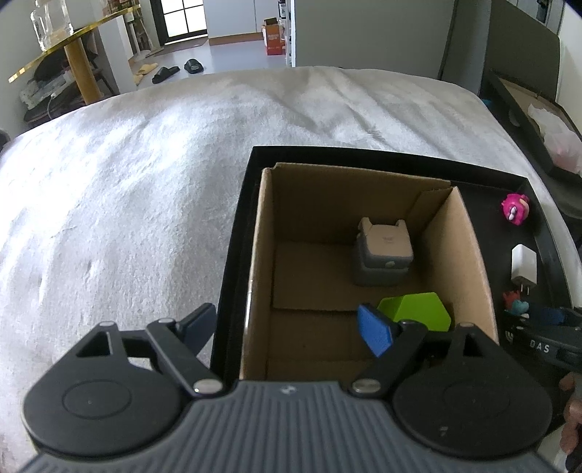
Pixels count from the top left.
**Question:** The spot at pixel (405, 127): less than 230 millimetres from camera? Return a boolean.
**Answer:** false

**Question:** Which is the closer of the two, the spot at pixel (251, 33) or the spot at pixel (352, 107)?
**Answer:** the spot at pixel (352, 107)

**Question:** Report the depth value at the spot at pixel (328, 59).
**Answer:** 1288 millimetres

**Question:** Would the spot at pixel (329, 22) be more than 2000 millimetres from the camera in this shot? Return a boolean.
**Answer:** false

**Question:** Of the spot at pixel (403, 91) and the spot at pixel (124, 302), which is a longer way from the camera?
**Answer:** the spot at pixel (403, 91)

**Question:** Taking depth into account, what's the distance between the spot at pixel (403, 91) and the spot at pixel (329, 22)?
**Answer:** 1044 millimetres

